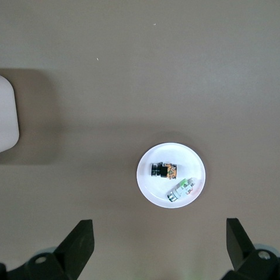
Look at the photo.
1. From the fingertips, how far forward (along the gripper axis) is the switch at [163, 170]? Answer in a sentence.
The fingertips would draw level with the switch at [163, 170] after a forward move of 16.9 in.
